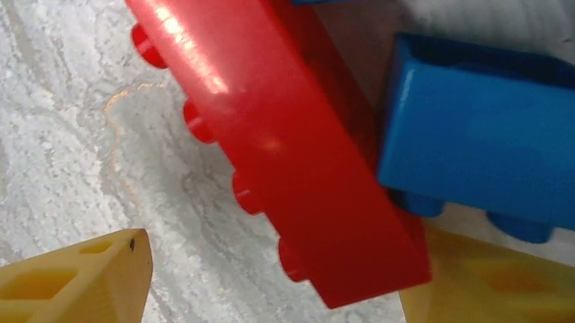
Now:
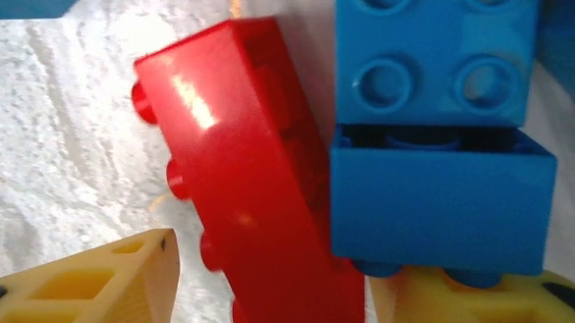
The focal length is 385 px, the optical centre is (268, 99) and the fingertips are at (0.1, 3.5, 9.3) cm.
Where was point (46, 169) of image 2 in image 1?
[3, 74]
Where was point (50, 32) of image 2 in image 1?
out of view
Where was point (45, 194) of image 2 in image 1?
[4, 101]
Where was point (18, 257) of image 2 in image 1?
out of view
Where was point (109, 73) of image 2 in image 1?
out of view
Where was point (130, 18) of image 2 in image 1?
out of view
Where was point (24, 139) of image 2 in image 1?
out of view
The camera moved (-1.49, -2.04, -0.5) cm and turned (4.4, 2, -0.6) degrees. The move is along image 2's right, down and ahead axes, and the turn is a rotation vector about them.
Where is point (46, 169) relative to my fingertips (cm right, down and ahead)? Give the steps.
Match in image 1: (3, 74)
Lens distortion: small
With the camera's turn undone = (3, 74) rotated by (-4.4, -2, 0.6) degrees = (-17, 100)
Parallax in y = 100 - 169 = -69 px
Pixels from centre = 100 - 99 = 1 px
Depth = (focal length · move down - pixels from centre · move ahead) / parallax = (385 · (-2.04) - 1 · (-0.5)) / (-69) = (-785.4 - (-0.5)) / (-69) = -784.9 / (-69) = 11.4 cm
Right of the camera = (x - centre x) · depth / focal length = (46 - 268) · 11.4 / 385 = -6.6 cm
Down from the camera = (y - centre y) · depth / focal length = (169 - 99) · 11.4 / 385 = 2.1 cm
From the fingertips = (right, down, depth) - fingertips = (-6.6, 2.1, 11.4) - (0.1, 3.5, 9.3) = (-6.7, -1.4, 2.1) cm
Between the fingers? no
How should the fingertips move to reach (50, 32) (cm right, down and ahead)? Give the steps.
Match in image 1: out of view, so can't triangulate
Estimated depth ≈ 10.1 cm
Right of the camera = (x - centre x) · depth / focal length = (50 - 268) · 10.1 / 385 = -5.7 cm
Down from the camera = (y - centre y) · depth / focal length = (32 - 99) · 10.1 / 385 = -1.8 cm
From the fingertips = (right, down, depth) - fingertips = (-5.7, -1.8, 10.1) - (0.1, 3.5, 9.3) = (-5.8, -5.3, 0.8) cm
Between the fingers? no
